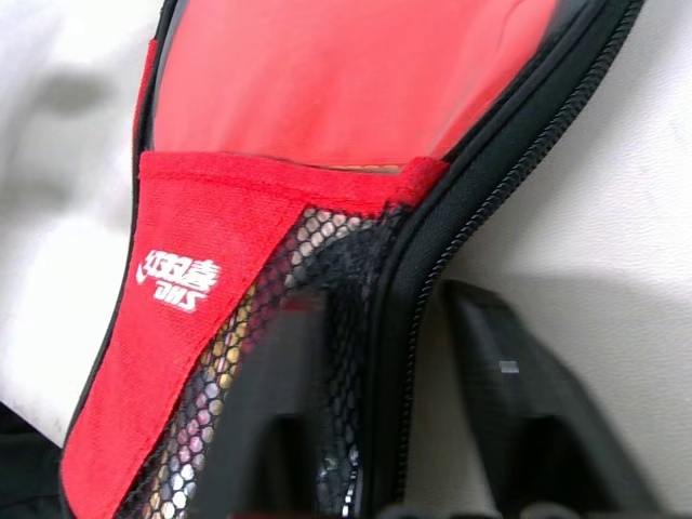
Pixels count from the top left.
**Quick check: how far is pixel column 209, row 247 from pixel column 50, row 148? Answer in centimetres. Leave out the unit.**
18.9

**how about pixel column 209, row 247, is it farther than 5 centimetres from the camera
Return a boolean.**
true

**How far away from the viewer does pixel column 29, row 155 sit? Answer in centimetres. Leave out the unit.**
24.9

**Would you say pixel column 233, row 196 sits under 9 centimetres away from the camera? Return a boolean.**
false

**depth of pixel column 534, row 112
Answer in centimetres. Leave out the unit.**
7.6

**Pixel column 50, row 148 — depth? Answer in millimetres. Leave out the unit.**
240

